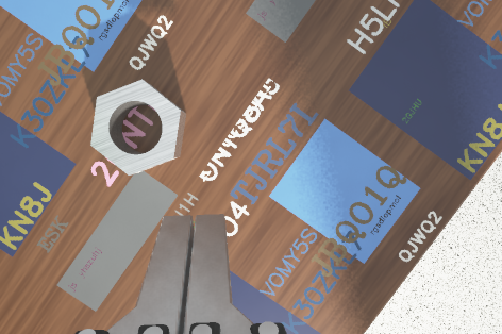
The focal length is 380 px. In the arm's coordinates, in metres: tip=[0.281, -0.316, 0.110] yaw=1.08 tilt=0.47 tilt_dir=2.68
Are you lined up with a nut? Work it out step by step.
Nut: pixel (114, 119)
Going straight down, the gripper lands at: (209, 207)
Gap right in the image: about -0.042 m
Gap up in the image: about 0.046 m
Image right, in the arm's axes = (cos(yaw), sin(yaw)) = (cos(1.08), sin(1.08)) = (0.471, 0.882)
Image up, in the arm's axes = (-sin(yaw), cos(yaw)) = (-0.882, 0.471)
Move = gap right * image right + gap up * image up = -0.042 * (0.471, 0.882) + 0.046 * (-0.882, 0.471) = (-0.060, -0.015) m
New position = tip + move = (0.281, -0.316) + (-0.060, -0.015) = (0.221, -0.331) m
Length of the move = sqrt((-0.060)^2 + (-0.015)^2) = 0.062 m
Lined up (within 0.02 m)? 0.062 >= 0.02, so no
